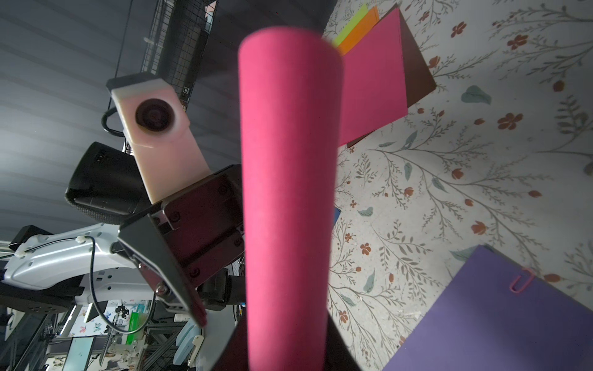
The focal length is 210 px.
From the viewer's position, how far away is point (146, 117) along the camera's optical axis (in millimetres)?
136

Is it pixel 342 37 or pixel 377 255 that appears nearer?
pixel 377 255

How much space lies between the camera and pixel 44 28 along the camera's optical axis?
443mm

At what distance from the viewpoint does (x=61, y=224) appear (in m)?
0.62

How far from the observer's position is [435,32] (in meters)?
0.29

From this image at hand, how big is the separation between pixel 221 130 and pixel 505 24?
0.63 meters

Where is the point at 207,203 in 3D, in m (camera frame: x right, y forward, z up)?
(-0.063, 0.165, -0.016)

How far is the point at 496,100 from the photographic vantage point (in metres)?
0.21

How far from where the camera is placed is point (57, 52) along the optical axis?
0.47 m

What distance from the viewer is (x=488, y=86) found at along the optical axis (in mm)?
220

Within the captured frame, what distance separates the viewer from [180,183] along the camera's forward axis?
0.519 ft

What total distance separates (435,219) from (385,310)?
117 millimetres

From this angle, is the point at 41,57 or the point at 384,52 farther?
the point at 41,57

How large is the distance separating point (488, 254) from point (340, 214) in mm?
189

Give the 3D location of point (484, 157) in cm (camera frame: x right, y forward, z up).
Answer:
(19.8, 20.8, 2.3)

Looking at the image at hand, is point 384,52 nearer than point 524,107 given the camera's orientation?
No

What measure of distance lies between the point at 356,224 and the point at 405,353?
5.84 inches

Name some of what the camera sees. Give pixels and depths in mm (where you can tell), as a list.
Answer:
- sheet (288,161)
- purple document (497,320): 173 mm
- pink paperclip (521,280): 168 mm
